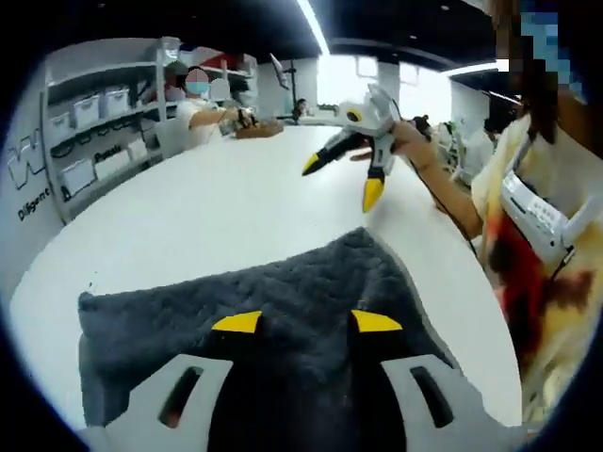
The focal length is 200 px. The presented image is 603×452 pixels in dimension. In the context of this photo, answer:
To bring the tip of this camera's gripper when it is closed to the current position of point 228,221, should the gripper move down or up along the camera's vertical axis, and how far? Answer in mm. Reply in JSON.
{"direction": "up", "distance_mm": 57}

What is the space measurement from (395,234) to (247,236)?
198mm

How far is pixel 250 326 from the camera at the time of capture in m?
0.09

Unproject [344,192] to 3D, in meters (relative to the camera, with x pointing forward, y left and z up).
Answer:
(0.349, -0.069, 0.060)

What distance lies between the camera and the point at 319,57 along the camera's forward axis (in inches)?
128.55

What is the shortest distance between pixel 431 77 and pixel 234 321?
15.480ft

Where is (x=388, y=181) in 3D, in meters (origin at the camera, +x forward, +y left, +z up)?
(0.393, -0.177, 0.096)

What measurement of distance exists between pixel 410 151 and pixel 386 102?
96 mm

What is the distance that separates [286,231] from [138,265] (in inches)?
8.93

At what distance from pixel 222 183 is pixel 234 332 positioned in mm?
380

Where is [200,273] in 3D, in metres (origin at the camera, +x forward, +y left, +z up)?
(0.204, 0.121, -0.055)

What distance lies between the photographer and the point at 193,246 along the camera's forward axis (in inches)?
9.48

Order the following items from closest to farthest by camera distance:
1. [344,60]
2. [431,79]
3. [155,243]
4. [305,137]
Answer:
[155,243]
[305,137]
[431,79]
[344,60]

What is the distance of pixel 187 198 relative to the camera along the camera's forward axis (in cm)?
35.6

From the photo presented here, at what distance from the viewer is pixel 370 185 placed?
253mm

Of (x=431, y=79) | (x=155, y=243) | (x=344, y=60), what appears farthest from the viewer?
(x=344, y=60)

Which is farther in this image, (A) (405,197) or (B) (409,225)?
(A) (405,197)

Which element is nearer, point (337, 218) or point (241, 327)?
point (241, 327)

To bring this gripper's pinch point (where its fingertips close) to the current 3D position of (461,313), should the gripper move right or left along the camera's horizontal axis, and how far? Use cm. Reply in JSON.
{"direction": "right", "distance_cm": 16.4}

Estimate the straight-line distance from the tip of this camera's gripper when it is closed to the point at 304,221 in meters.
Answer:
0.17

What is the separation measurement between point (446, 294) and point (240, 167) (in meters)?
0.50

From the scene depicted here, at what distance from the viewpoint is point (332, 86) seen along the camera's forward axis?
369.7cm

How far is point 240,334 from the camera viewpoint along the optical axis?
0.08 m

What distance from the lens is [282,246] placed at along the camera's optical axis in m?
0.24

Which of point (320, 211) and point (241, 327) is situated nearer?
point (241, 327)

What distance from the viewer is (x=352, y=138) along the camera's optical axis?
0.30 meters

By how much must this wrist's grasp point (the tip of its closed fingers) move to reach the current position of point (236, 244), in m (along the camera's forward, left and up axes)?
(0.119, 0.086, 0.027)
